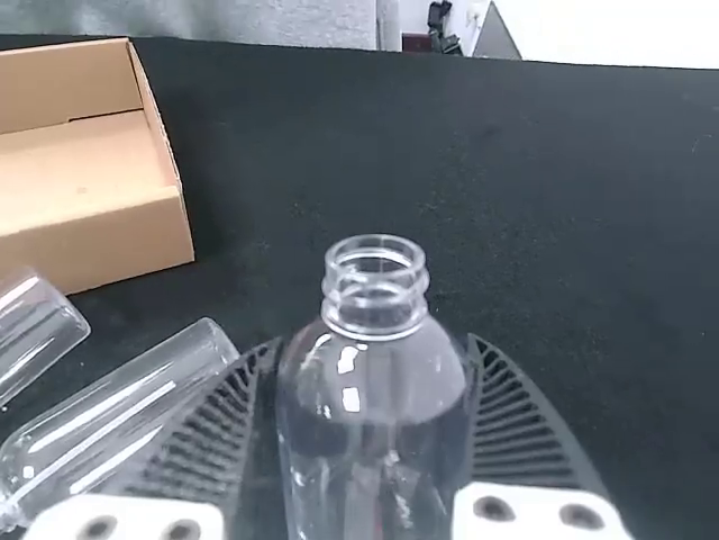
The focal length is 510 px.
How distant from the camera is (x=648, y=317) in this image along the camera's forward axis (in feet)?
0.89

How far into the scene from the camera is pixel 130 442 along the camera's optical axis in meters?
0.21

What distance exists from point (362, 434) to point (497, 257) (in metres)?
0.21

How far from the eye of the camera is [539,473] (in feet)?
0.27

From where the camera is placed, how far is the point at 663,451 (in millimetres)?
229

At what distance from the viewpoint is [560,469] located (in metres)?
0.08

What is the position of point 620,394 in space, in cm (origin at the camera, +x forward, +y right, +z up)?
(24.4, 12.8, -6.2)

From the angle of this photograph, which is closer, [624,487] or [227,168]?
[624,487]

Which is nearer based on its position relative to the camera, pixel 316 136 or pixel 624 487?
pixel 624 487

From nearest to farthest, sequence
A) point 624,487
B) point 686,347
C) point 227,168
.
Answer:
point 624,487 → point 686,347 → point 227,168

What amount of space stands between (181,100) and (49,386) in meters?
0.21

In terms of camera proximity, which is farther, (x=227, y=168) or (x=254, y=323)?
(x=227, y=168)

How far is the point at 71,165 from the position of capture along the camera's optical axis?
1.008 ft

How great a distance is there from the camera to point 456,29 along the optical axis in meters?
1.22

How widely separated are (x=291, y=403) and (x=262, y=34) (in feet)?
1.23

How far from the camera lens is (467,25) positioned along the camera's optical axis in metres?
1.15

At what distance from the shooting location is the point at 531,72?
1.318 feet

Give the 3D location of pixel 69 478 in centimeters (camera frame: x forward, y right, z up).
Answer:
(19.7, -10.9, -8.2)

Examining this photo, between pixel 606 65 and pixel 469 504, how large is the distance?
436 millimetres

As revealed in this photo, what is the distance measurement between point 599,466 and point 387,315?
175 millimetres

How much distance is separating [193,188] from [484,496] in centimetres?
26.9

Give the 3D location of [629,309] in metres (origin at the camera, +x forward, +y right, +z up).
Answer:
(0.274, 0.148, -0.024)

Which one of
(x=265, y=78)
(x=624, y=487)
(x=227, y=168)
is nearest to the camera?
(x=624, y=487)
